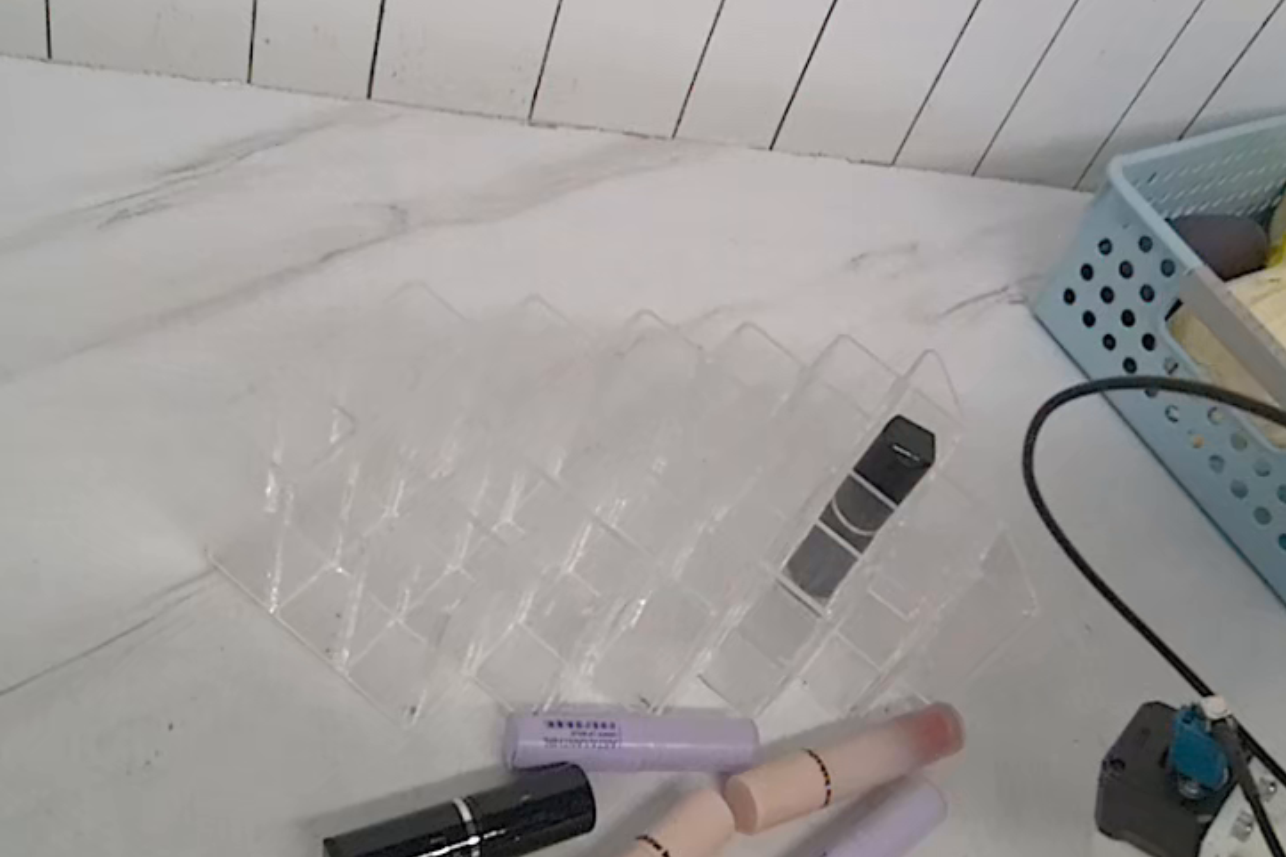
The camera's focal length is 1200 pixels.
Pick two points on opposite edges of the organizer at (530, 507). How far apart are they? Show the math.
True span ≈ 29.9 cm
Opposite edges: (255, 485), (1022, 572)
Apparent span = √((1022 - 255)² + (572 - 485)²) = 772 px
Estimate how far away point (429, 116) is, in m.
0.522
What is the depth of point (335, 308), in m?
0.441
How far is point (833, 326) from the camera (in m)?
0.542
